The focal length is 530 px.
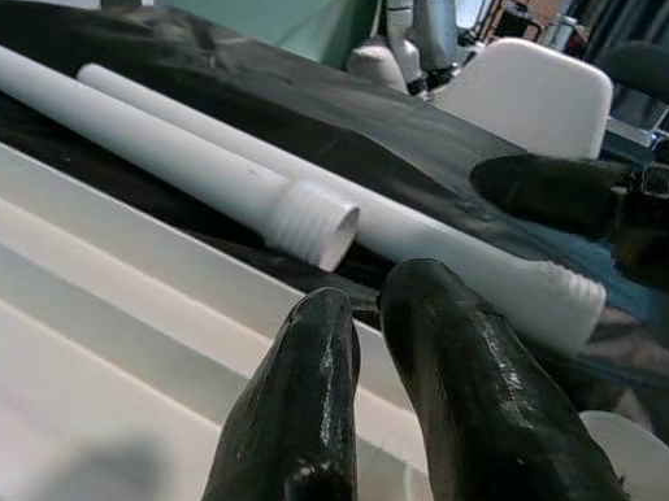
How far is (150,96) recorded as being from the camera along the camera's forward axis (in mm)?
325

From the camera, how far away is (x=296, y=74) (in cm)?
49.1

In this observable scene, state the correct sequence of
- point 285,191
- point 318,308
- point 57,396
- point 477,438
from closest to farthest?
point 477,438 → point 318,308 → point 57,396 → point 285,191

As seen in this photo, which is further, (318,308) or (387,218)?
(387,218)

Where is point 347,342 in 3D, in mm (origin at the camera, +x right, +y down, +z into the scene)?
(2, 14, 83)

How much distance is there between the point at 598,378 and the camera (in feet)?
0.913

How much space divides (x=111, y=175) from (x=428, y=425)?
0.864ft

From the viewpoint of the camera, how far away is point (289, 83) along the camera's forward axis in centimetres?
46.0

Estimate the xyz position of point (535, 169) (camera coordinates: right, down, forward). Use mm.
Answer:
(87, -35, 229)

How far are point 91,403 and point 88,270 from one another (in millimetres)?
57

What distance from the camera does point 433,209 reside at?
13.94 inches

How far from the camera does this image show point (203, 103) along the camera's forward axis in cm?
39.2

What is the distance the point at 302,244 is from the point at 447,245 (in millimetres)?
76

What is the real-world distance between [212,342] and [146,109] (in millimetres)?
182

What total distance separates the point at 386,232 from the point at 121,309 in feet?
0.466

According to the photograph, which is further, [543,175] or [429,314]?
[543,175]

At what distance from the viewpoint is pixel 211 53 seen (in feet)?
1.518

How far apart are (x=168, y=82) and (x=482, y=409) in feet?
1.286

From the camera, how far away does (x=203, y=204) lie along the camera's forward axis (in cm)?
28.8

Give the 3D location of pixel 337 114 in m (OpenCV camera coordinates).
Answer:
(0.002, -0.111, 0.432)

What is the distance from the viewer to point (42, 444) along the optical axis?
16.1 cm

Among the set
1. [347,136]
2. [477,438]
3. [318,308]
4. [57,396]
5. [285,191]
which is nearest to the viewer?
[477,438]
